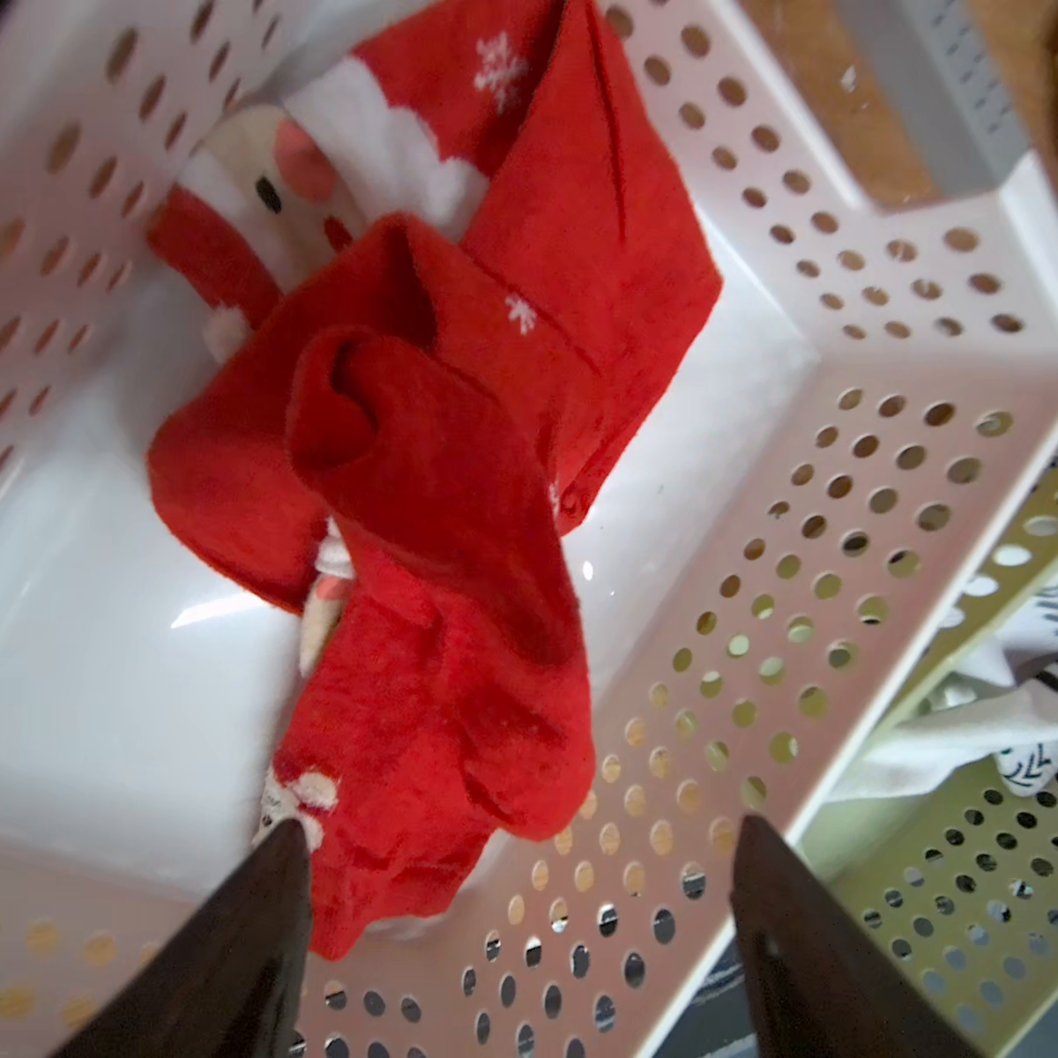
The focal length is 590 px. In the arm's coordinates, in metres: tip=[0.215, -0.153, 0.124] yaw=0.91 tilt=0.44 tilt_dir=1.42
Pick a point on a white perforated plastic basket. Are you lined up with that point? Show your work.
White perforated plastic basket: pixel (878, 439)
Going straight down, the gripper lands at: (423, 659)
Offset right in the picture ≈ 0.149 m
Offset up in the picture ≈ 0.045 m
Picture right, in the arm's axes = (cos(yaw), sin(yaw)) = (cos(0.91), sin(0.91)) = (0.614, 0.790)
Picture up, in the arm's axes = (-sin(yaw), cos(yaw)) = (-0.790, 0.614)
Move = offset right × picture right + offset up × picture up = 0.149 × (0.614, 0.790) + 0.045 × (-0.790, 0.614) = (0.056, 0.145) m
New position = tip + move = (0.215, -0.153) + (0.056, 0.145) = (0.271, -0.008) m
Length of the move = √(0.056² + 0.145²) = 0.155 m
Lined up (within 0.02 m)? 0.155 ≥ 0.02, so no
